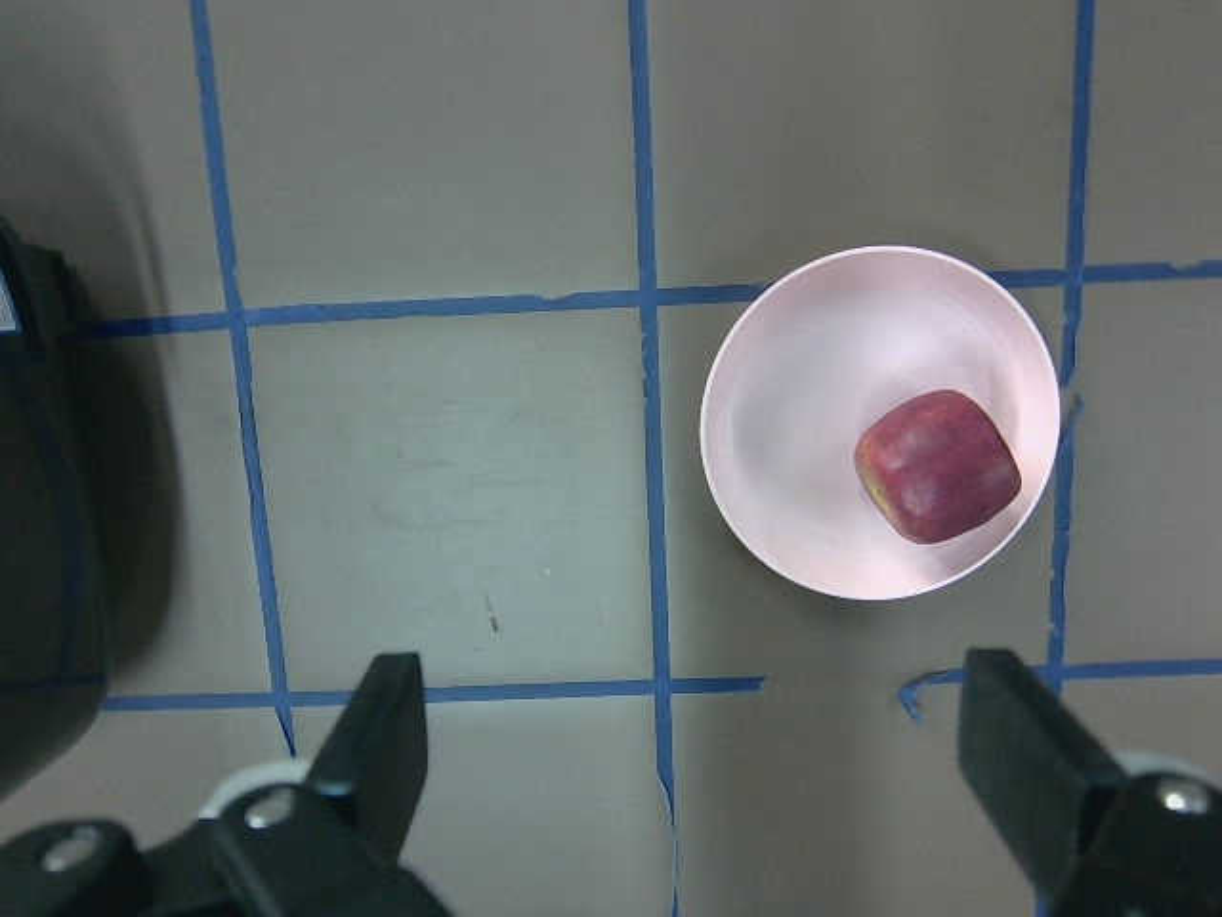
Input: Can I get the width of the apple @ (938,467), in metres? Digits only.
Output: 0.068
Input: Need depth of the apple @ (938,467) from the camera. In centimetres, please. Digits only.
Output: 43.6
